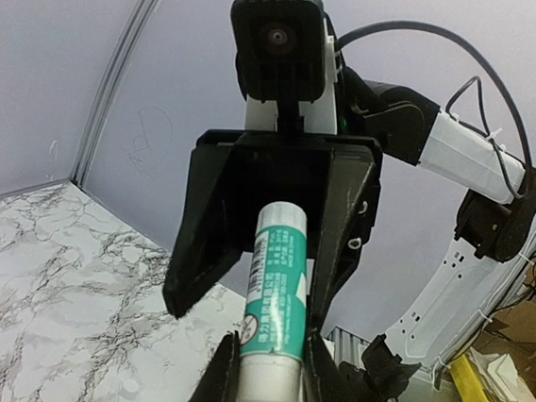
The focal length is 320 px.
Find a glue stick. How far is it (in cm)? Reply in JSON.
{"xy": [273, 336], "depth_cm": 8.0}
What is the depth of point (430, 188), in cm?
58.2
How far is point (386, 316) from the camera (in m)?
0.642
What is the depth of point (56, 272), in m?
0.412
